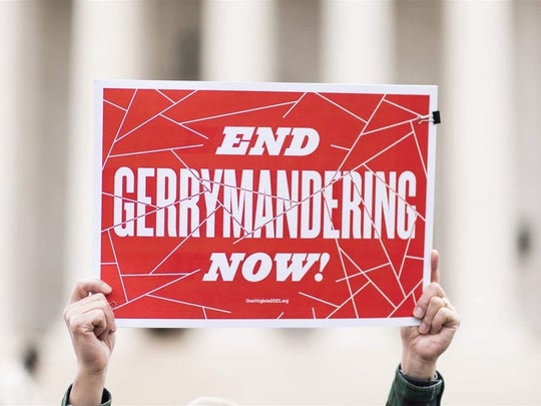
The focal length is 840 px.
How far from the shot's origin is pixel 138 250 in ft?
17.6

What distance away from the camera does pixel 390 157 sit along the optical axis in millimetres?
5477

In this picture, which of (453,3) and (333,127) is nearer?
(333,127)

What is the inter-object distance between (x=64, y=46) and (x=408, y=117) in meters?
39.2

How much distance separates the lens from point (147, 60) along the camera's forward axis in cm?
4197

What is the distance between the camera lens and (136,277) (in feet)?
17.5

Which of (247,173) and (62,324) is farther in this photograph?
(62,324)

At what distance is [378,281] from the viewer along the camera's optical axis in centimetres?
547

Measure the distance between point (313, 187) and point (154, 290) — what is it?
122cm

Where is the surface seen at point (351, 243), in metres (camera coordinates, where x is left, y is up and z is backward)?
(-0.53, -0.26, -5.49)

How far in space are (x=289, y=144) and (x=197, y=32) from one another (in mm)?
39123

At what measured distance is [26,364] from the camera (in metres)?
19.9

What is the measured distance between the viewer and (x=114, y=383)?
28.1 m

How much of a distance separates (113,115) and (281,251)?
4.55 ft

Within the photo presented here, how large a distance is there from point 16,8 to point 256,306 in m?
33.4

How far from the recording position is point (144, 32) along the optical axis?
39903 millimetres

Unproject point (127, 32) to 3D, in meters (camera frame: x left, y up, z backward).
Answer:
(5.97, 7.12, -35.06)

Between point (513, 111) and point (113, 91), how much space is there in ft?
123

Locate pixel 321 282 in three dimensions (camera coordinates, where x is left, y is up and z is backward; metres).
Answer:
(-0.33, -0.52, -5.47)

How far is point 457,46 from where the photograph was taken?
34802mm

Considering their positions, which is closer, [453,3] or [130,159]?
[130,159]
